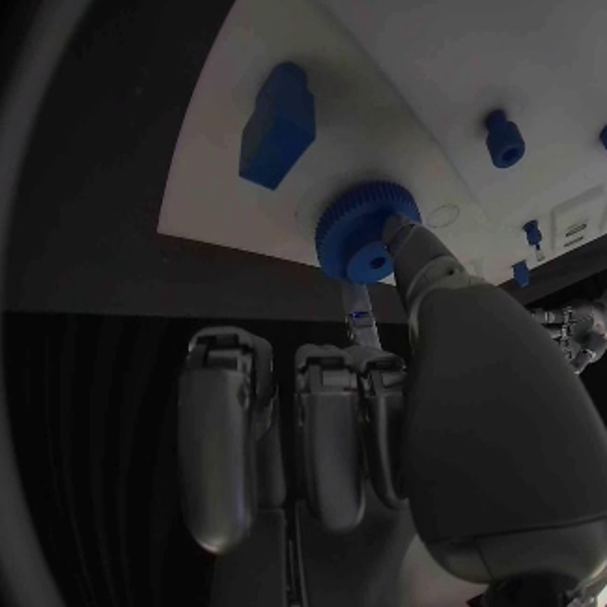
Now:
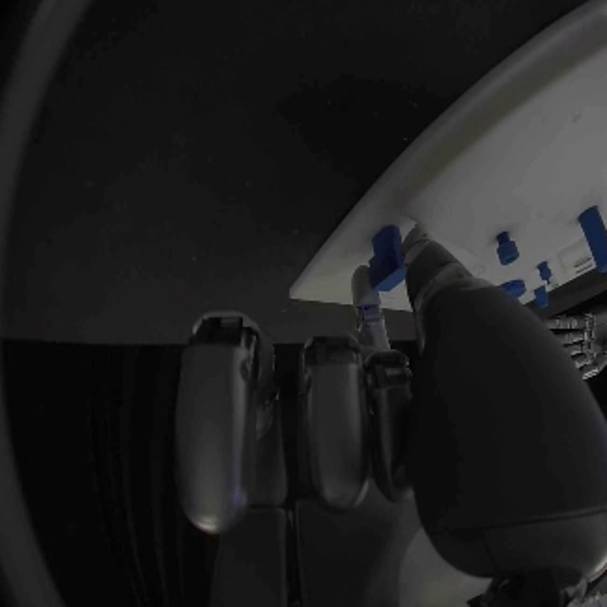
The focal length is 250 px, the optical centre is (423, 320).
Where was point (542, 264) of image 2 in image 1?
[531, 223]
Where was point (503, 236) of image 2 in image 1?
[497, 117]
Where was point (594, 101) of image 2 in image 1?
out of view
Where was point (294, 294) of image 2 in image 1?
[165, 226]
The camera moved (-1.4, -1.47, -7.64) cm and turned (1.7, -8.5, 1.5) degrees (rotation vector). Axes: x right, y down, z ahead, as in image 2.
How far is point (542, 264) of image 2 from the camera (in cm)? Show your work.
In image 1: (531, 223)
Lens distortion: too large to triangulate
Depth by eye ~ 26.9 cm
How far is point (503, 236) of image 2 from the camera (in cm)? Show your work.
In image 1: (497, 117)
Lens distortion: too large to triangulate
Depth by eye ~ 15.1 cm
